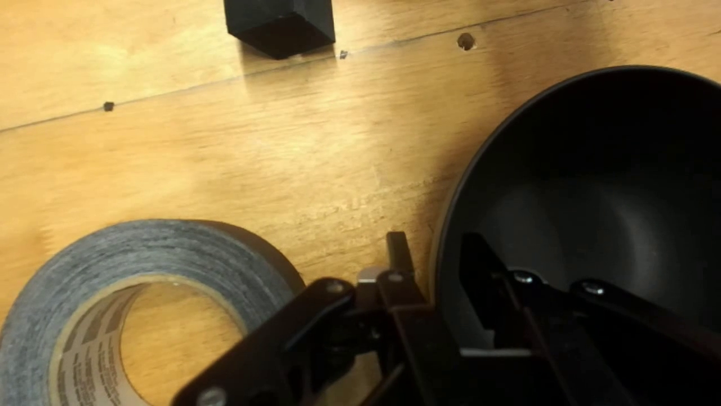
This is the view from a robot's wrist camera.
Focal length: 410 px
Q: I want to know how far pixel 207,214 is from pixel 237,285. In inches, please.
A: 2.5 in.
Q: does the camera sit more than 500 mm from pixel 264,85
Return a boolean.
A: False
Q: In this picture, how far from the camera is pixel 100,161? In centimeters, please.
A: 21.7 cm.
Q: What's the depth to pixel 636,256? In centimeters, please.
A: 22.5 cm.
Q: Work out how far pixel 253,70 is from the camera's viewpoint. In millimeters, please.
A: 223 mm.
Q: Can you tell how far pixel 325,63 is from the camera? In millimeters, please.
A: 226 mm.
